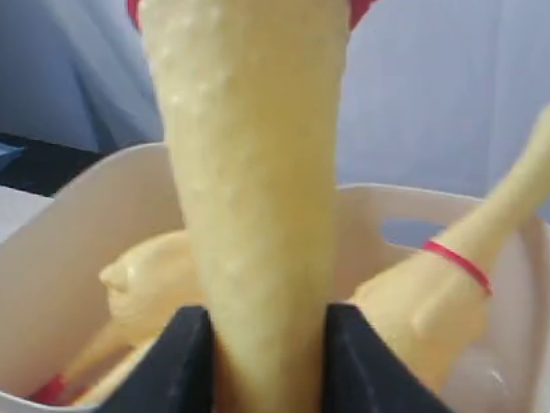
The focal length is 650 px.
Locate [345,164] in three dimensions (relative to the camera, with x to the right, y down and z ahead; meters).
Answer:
(0.078, -0.046, 0.723)

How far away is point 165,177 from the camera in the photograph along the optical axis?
57.6 cm

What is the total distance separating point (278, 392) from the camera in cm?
10.2

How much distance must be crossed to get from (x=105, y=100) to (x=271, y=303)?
1.054 meters

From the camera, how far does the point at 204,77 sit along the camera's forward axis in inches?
4.01

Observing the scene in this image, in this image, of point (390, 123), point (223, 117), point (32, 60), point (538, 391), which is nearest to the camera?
point (223, 117)

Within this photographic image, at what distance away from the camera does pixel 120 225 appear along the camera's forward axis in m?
0.565

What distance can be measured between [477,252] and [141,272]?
0.720 ft

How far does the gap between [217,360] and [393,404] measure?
35 millimetres

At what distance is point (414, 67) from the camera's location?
61.0 centimetres

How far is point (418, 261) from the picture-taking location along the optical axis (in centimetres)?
41.1

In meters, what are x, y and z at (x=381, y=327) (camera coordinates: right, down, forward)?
(0.061, 0.069, 0.383)

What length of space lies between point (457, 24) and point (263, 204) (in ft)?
1.688

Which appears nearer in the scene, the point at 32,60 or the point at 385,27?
the point at 385,27

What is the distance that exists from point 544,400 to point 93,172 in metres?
0.369

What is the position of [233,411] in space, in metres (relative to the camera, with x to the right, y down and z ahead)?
(-0.006, 0.032, 0.105)

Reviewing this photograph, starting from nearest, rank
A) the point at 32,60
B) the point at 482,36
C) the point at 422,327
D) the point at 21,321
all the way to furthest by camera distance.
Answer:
the point at 422,327 → the point at 21,321 → the point at 482,36 → the point at 32,60

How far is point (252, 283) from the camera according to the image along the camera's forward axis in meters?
0.103

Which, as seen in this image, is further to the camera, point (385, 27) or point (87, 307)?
point (385, 27)

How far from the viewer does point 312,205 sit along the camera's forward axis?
0.105 m

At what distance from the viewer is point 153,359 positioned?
3.78 inches

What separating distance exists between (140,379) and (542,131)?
380 millimetres

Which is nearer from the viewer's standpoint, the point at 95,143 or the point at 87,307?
the point at 87,307
